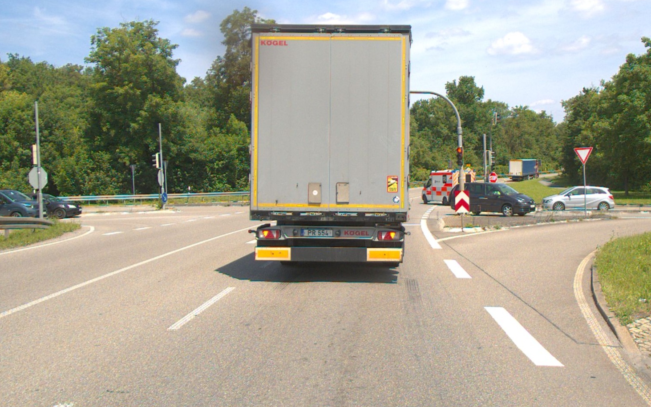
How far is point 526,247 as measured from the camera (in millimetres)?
18279

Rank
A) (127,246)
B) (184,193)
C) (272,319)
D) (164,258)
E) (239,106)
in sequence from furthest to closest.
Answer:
(239,106) → (184,193) → (127,246) → (164,258) → (272,319)

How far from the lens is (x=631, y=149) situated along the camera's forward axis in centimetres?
5704

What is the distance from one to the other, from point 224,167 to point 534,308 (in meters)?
59.8

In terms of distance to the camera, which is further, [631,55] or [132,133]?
[132,133]

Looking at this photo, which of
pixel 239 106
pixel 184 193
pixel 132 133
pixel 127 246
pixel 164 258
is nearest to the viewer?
pixel 164 258

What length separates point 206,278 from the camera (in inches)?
483

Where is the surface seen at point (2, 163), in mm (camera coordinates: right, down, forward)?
(-29147, -3416, 66764)

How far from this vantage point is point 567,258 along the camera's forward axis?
51.1 ft

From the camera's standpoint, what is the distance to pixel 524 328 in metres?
7.85

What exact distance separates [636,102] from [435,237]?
3823cm

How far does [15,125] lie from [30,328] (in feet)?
209

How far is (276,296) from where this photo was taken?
33.7 feet

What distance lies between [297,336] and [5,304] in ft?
14.6

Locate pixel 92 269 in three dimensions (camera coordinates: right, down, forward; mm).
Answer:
(-4321, 1170, 13679)

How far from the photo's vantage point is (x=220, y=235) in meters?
23.2

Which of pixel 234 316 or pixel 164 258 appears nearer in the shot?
pixel 234 316

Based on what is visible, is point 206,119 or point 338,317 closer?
point 338,317

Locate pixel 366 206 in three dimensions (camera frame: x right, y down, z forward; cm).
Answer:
(66, 5, 1137)

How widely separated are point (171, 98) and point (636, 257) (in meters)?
54.4

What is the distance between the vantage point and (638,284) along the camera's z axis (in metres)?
9.57

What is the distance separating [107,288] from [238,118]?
206 feet

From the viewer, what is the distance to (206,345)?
7084mm
